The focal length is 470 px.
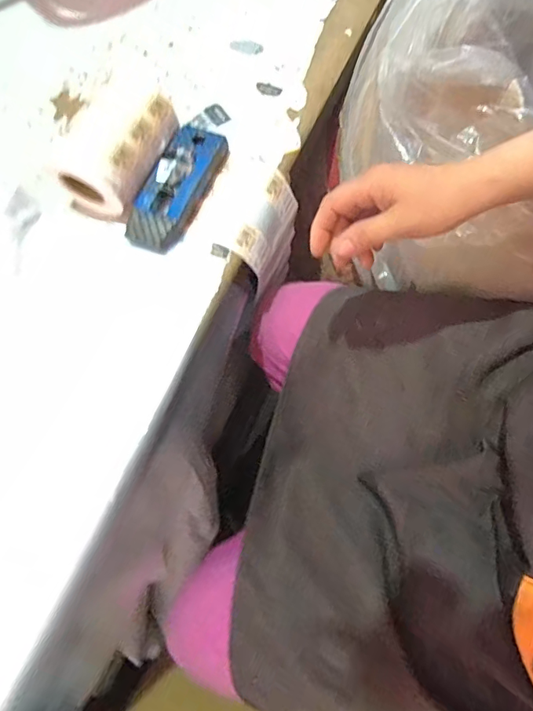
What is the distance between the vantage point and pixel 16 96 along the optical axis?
1.764 feet

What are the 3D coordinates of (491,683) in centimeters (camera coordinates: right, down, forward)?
(18.1, 25.3, 39.7)

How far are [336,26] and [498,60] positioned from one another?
0.826ft

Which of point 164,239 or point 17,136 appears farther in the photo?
point 17,136

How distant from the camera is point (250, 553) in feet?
1.570

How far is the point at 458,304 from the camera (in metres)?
0.491

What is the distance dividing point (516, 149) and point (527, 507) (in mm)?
279

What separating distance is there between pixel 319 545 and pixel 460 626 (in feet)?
0.446

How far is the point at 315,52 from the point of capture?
0.510 m

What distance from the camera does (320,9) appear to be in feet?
1.746

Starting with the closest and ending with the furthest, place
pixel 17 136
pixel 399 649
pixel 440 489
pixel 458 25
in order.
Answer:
pixel 458 25
pixel 399 649
pixel 440 489
pixel 17 136

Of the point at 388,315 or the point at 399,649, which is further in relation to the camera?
the point at 388,315

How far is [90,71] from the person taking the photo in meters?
0.540

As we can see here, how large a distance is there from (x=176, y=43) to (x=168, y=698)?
71.8 cm

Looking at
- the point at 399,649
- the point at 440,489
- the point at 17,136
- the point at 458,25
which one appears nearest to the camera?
the point at 458,25

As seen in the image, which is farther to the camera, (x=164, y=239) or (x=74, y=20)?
(x=74, y=20)

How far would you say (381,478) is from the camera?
1.603 feet

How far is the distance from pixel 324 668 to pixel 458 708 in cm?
10.8

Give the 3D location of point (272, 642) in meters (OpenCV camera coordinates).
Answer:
(0.011, 0.242, 0.454)

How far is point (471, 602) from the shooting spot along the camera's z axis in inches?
16.80

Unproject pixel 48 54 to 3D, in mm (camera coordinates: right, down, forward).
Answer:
(-264, -372, 554)

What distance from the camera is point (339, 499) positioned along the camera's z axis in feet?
1.619

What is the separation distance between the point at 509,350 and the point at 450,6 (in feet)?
1.056
